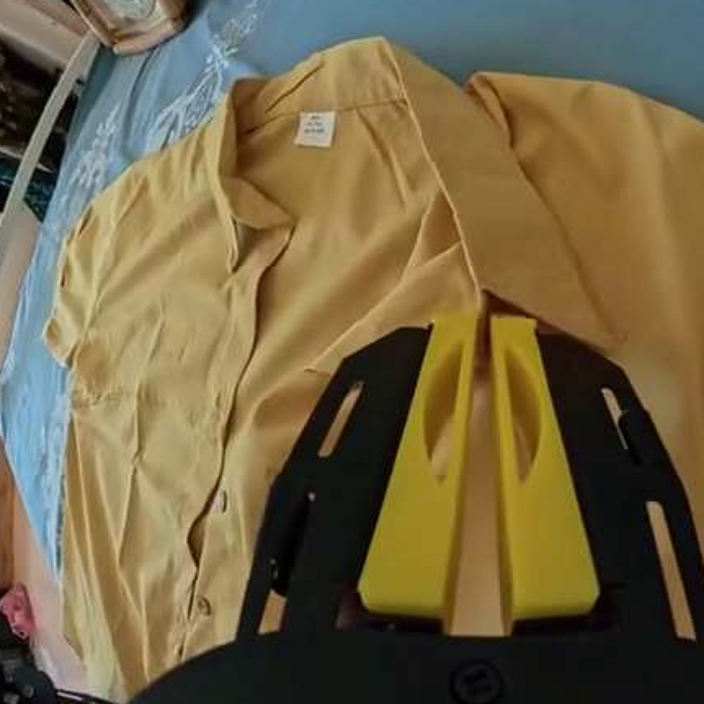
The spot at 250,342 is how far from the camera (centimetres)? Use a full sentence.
From the viewpoint of this photo, the spot at 250,342 is 35.4cm away.

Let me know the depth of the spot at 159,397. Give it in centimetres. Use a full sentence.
The distance from the camera to the spot at 159,397 is 44.1cm.

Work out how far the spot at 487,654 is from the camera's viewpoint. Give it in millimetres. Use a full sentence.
Seen from the camera, the spot at 487,654 lies at a depth of 47mm.

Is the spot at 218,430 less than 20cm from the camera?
No.

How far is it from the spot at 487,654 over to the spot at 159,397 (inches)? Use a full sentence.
distance from the spot at 487,654 to the spot at 159,397 is roughly 17.5in

